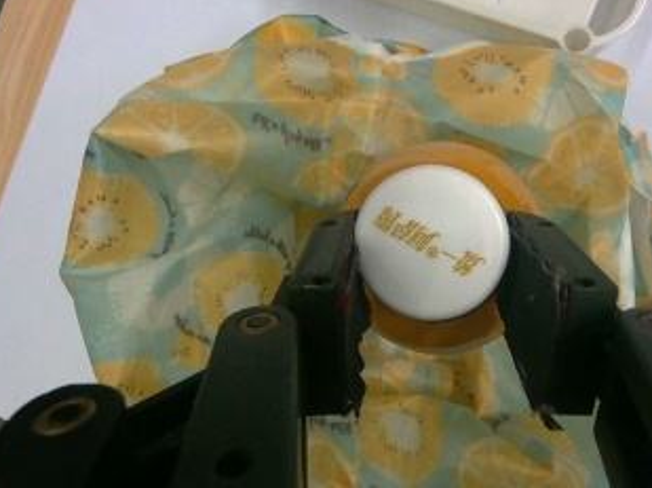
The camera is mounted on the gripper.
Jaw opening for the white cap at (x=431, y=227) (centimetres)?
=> 3.0
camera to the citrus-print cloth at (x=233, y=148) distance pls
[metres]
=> 0.186
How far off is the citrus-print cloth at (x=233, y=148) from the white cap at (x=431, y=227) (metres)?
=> 0.121
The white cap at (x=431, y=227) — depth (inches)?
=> 3.7
